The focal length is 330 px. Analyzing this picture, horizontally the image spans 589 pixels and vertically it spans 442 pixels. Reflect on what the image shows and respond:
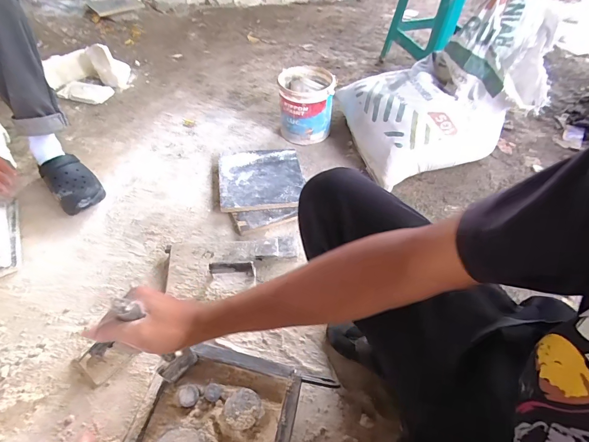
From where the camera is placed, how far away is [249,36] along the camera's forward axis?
1607mm

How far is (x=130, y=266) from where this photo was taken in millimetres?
815

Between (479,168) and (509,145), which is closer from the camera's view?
(479,168)

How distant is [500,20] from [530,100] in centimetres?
27.1

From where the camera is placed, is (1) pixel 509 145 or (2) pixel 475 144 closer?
(2) pixel 475 144

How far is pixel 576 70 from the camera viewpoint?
164.1cm

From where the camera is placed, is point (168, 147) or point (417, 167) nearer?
point (417, 167)

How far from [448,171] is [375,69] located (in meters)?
0.734

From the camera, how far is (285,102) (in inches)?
40.37

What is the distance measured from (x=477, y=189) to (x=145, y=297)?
3.300 ft

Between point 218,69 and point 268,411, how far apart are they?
136.7 cm

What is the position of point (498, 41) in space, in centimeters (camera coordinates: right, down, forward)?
(54.6, -48.0, 89.2)

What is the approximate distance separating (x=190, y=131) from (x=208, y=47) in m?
0.670

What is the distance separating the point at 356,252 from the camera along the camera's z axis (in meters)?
0.348

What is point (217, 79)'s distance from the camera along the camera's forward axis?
136.1 centimetres

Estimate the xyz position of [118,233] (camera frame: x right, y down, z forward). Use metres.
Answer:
(-0.456, 0.033, 0.860)

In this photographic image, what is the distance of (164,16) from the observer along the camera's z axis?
66.99 inches

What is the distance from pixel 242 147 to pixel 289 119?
0.581 feet

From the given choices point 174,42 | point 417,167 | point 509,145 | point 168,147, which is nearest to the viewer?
point 417,167

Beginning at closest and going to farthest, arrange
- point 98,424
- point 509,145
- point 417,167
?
point 98,424, point 417,167, point 509,145

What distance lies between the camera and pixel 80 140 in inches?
41.90

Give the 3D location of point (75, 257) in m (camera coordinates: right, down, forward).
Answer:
(-0.531, 0.090, 0.806)

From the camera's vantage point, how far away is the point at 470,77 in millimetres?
942
